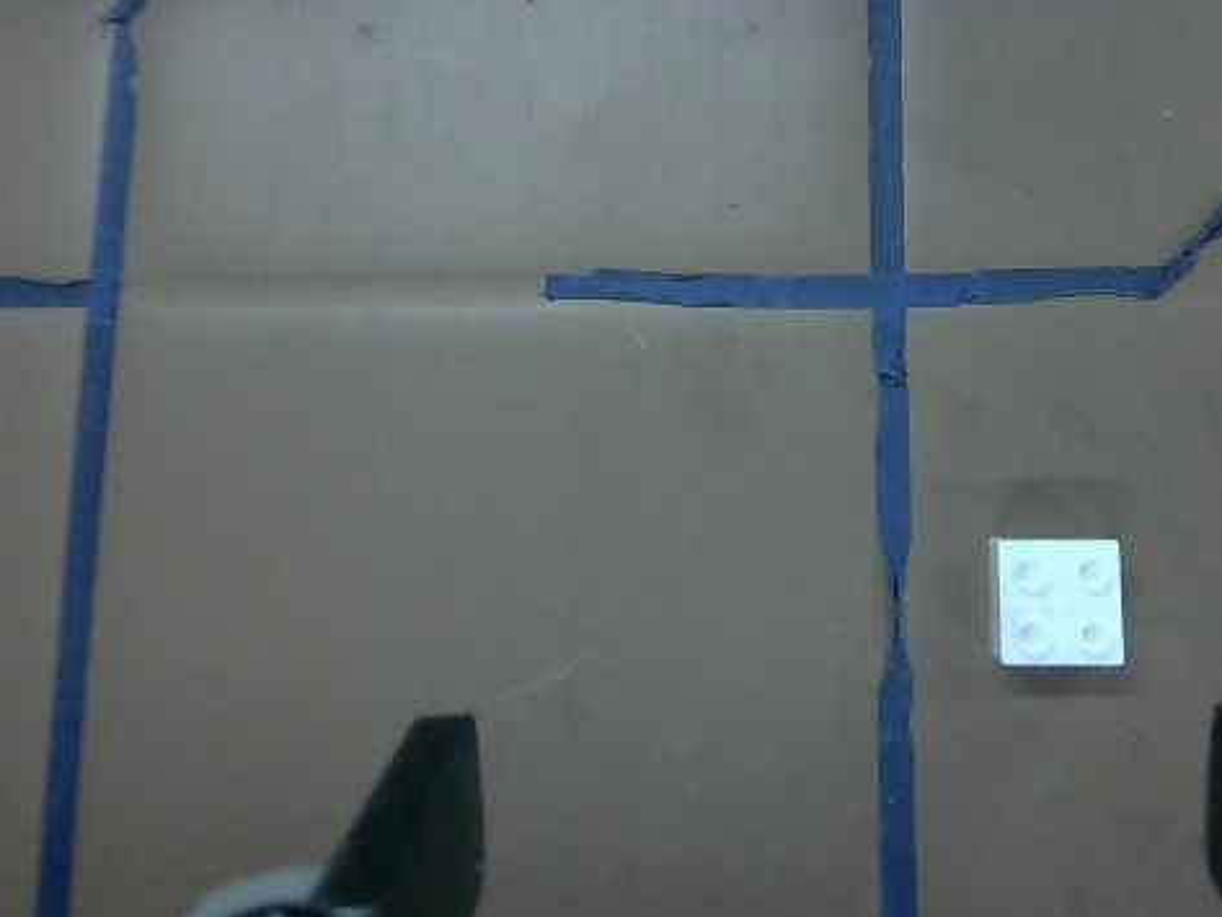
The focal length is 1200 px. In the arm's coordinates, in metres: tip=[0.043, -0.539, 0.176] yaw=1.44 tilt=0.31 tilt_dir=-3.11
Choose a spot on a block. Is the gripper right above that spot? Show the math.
Block: pixel (1057, 590)
Where the gripper would land: (831, 637)
Gap right in the picture: about 0.060 m
Gap up in the picture: about 0.013 m
Picture right, in the arm's axes = (cos(yaw), sin(yaw)) = (cos(1.44), sin(1.44)) = (0.130, 0.991)
Picture up, in the arm's axes = (-sin(yaw), cos(yaw)) = (-0.991, 0.130)
Move = gap right * picture right + gap up * picture up = 0.060 * (0.130, 0.991) + 0.013 * (-0.991, 0.130) = (-0.005, 0.061) m
Goal = tip + move = (0.043, -0.539) + (-0.005, 0.061) = (0.038, -0.478) m
Length of the move = sqrt((-0.005)^2 + 0.061^2) = 0.061 m
Lined up (within 0.02 m)? 0.061 >= 0.02, so no
